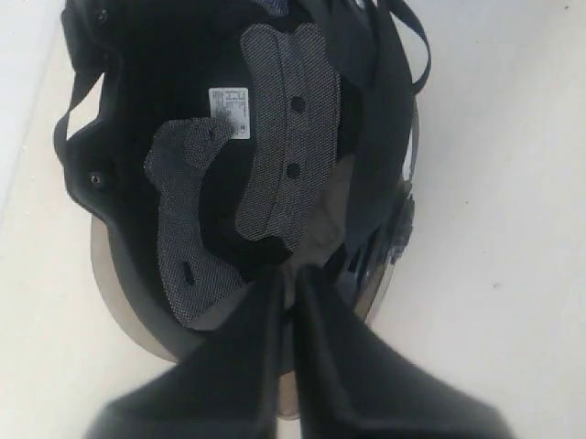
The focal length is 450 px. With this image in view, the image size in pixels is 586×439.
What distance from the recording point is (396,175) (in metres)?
0.187

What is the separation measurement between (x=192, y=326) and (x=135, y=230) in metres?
0.076

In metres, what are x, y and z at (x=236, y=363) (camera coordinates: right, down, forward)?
(-0.008, 0.025, 0.069)

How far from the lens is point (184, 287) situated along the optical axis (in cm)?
31.1

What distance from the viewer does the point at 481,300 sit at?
30.8 centimetres

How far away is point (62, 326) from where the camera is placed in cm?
53.7

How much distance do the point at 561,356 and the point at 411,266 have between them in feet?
0.345

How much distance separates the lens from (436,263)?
0.323 meters

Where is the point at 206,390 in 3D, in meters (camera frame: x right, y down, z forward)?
(-0.011, 0.025, 0.060)

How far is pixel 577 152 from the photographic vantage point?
0.282 meters

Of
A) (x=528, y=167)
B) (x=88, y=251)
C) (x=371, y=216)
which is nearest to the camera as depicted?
(x=371, y=216)

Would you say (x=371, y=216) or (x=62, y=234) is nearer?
(x=371, y=216)

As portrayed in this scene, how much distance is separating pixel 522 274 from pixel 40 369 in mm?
550

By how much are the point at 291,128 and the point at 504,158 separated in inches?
5.74

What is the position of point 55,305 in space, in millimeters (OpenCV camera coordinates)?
(-282, 127, 544)

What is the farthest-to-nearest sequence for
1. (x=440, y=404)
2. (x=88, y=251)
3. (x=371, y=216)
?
(x=88, y=251)
(x=371, y=216)
(x=440, y=404)

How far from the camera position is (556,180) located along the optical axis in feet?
0.943

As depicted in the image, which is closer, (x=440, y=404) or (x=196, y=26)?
(x=440, y=404)

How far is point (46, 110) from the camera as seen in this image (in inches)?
21.95

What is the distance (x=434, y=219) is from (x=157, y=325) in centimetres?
20.5

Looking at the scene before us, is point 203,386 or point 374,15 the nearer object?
point 203,386

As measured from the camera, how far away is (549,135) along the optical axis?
29.0 cm

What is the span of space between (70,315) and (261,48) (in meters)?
0.402
